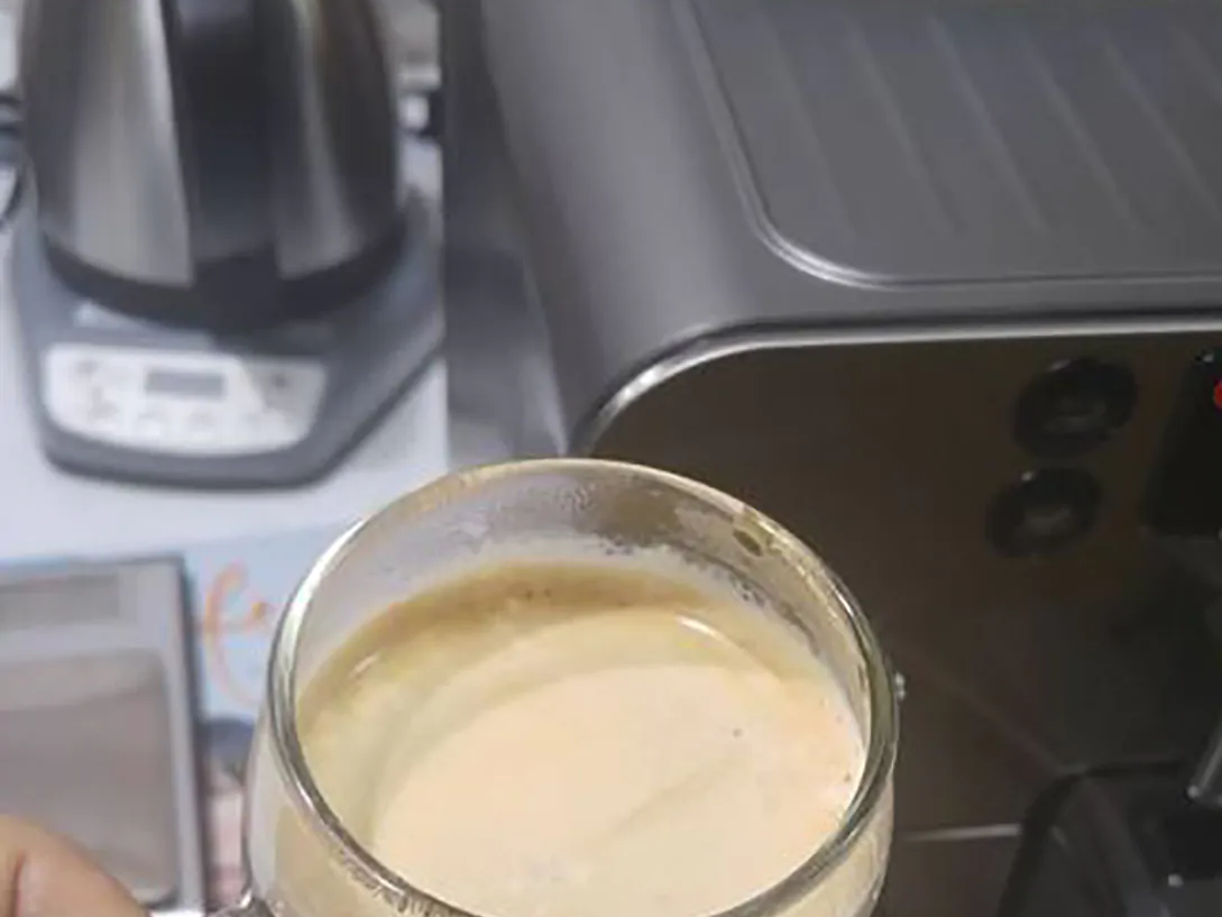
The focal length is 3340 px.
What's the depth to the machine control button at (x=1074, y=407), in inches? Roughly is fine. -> The depth is 19 inches.
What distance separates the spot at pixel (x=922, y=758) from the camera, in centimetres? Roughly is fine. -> I'd estimate 52 centimetres.
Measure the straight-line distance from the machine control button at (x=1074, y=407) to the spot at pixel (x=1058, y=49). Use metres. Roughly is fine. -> Close to 0.07 metres.
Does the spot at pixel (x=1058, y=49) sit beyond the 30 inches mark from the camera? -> no
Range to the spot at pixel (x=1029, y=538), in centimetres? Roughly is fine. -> Approximately 49 centimetres.
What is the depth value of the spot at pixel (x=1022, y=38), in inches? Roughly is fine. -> That's 20 inches.
